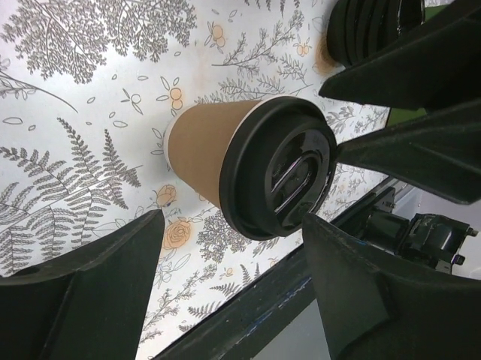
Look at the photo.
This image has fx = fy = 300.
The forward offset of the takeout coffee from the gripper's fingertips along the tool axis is 22 mm.
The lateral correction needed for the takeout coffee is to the right.
